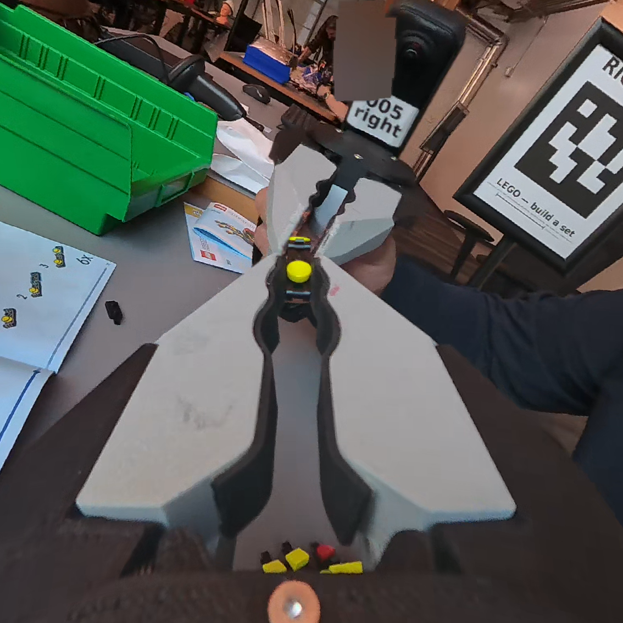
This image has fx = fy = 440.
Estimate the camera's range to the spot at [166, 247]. Depth: 41.3 centimeters.
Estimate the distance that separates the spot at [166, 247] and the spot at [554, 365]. roughly 38.2 centimeters
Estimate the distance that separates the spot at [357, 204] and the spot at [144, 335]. approx 17.7 centimeters
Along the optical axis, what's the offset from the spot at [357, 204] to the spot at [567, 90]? Close to 46.8 centimeters.
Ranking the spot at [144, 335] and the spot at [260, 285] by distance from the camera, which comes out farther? That would be the spot at [144, 335].
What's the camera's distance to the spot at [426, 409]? Depth: 8.1 centimeters.
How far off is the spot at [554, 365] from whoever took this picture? I'd say 42.5 centimeters.
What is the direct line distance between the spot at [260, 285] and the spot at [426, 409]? I'd say 5.3 centimeters.
